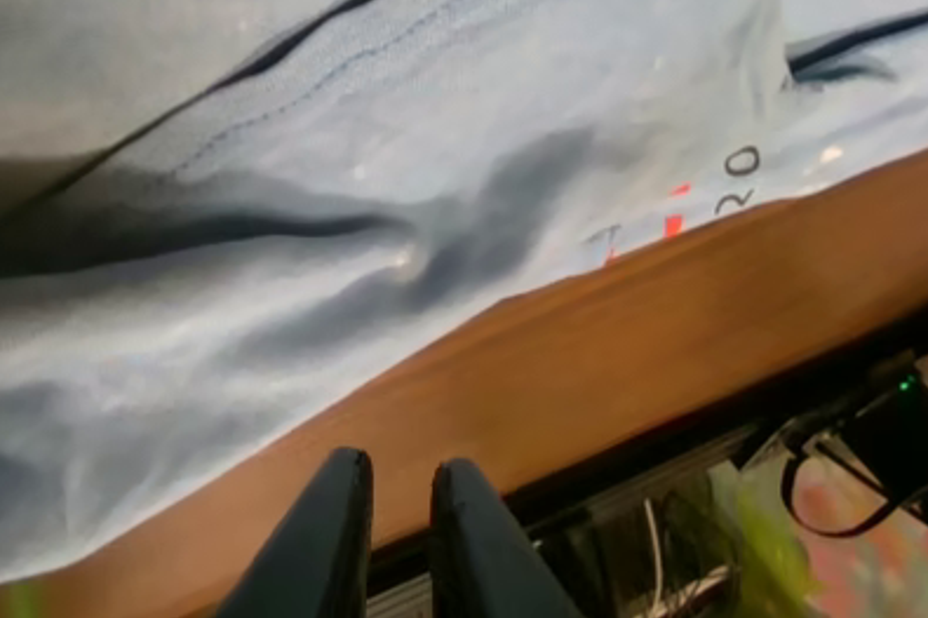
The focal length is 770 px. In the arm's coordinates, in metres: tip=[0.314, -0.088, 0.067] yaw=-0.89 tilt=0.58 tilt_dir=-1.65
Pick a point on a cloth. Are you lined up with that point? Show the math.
Cloth: pixel (186, 24)
Going straight down, the gripper lands at: (228, 119)
Error right in the image ≈ -0.003 m
Error up in the image ≈ 0.020 m
Image right, in the arm's axes = (cos(yaw), sin(yaw)) = (cos(-0.89), sin(-0.89)) = (0.629, -0.777)
Image up, in the arm's axes = (-sin(yaw), cos(yaw)) = (0.777, 0.629)
Move = error right × image right + error up × image up = -0.003 × (0.629, -0.777) + 0.020 × (0.777, 0.629) = (0.014, 0.015) m
Goal = tip + move = (0.314, -0.088) + (0.014, 0.015) = (0.328, -0.073) m
Length of the move = √(0.014² + 0.015²) = 0.021 m
Lined up (within 0.02 m)? 0.021 ≥ 0.02, so no
